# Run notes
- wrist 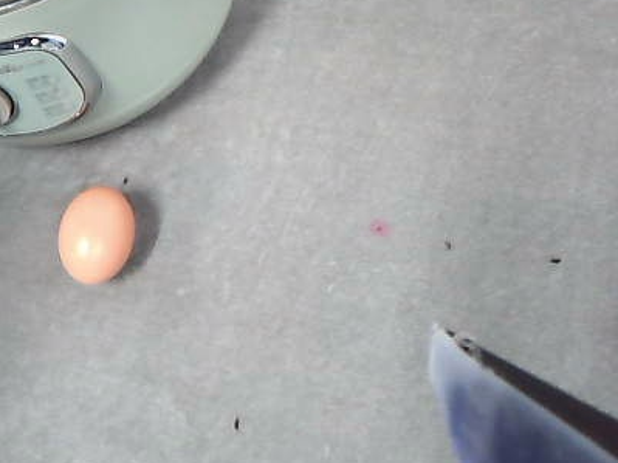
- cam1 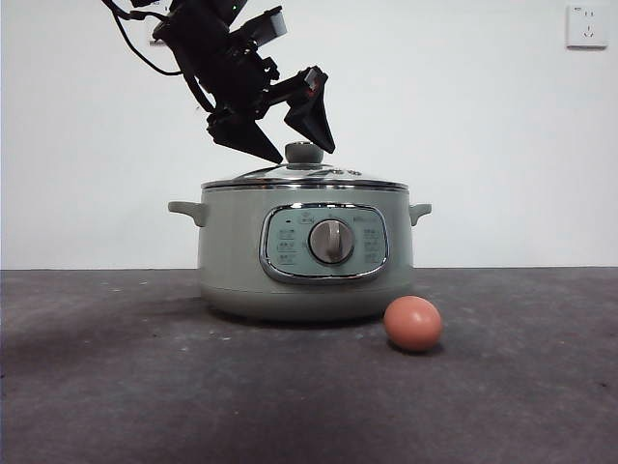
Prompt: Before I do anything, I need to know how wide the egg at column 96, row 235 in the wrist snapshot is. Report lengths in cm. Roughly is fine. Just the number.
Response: 4

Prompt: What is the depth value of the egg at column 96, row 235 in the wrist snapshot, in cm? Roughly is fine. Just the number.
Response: 38

